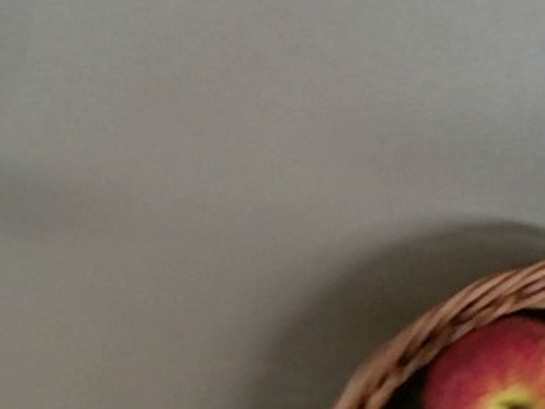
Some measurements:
Tell me the distance from the viewpoint to the apple. I need it in centimeters. Just the number.
Answer:
31.2
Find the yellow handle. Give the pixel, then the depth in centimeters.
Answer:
Not in the image.
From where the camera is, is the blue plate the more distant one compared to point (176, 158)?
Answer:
Can't see any blue plate.
From this vantage point, how far off is point (221, 106)? I need it in centimeters. Just the number.
Answer:
37.5
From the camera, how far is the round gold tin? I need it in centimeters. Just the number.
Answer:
Not in this picture.
If I'm looking through this camera, how far away is point (395, 155)? I need it in centimeters. Just the number.
Answer:
38.4
